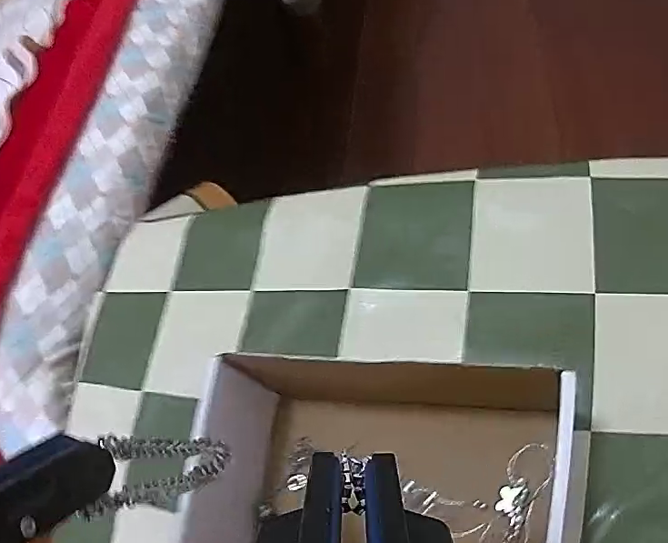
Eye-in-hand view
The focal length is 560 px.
(1) is pixel (506,384) closer than 0.6 meters to the camera
(yes/no)
Solution: yes
(2) Range to pixel (174,264)? Answer in a sentence.
Solution: The distance between the lens and pixel (174,264) is 0.425 meters.
(3) How far back from the lens is pixel (580,81)? Answer in a sentence.
Solution: Measured from the camera, pixel (580,81) is 0.902 meters away.
(4) Pixel (573,537) closer than pixel (274,417)? (yes/no)
Solution: yes
(5) Depth estimate for pixel (491,318), please. Answer in a sentence.
Solution: The camera sees pixel (491,318) at a depth of 0.310 meters.
